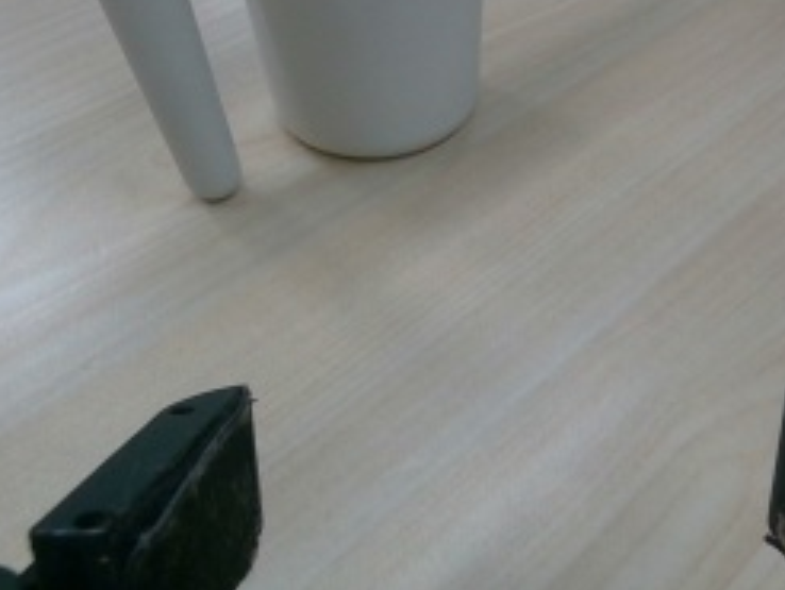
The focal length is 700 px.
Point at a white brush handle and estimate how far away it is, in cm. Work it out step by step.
Position in the image: (170, 87)
Opposite edges: (149, 101), (210, 72)
Size in pixels = sqrt((210 - 149)^2 + (101 - 72)^2) = 68 px
True size ≈ 1.8 cm
Depth = focal length * true size / size in pixels = 700 * 1.8 / 68 = 18.5 cm
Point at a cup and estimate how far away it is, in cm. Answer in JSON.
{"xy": [368, 62], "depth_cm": 20.2}
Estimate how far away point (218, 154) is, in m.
0.20
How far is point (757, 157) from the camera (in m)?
0.23
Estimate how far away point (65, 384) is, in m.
0.17
